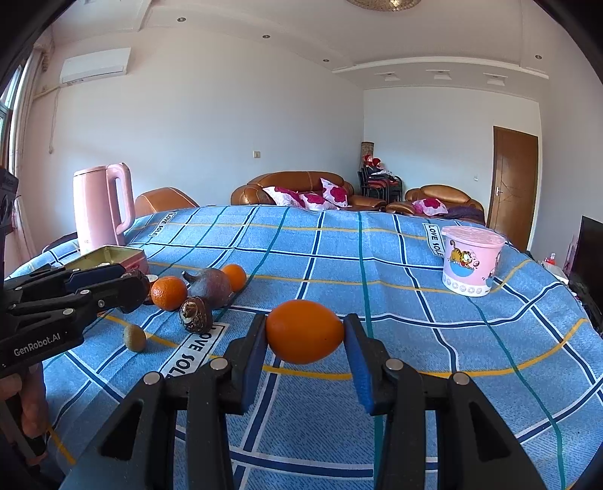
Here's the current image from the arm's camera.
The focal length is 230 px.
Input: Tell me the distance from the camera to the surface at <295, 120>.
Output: 293.7 centimetres
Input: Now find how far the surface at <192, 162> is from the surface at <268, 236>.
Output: 230.9 centimetres
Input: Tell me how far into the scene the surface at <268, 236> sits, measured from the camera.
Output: 42.7 centimetres
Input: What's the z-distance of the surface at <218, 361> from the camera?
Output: 7.6 centimetres
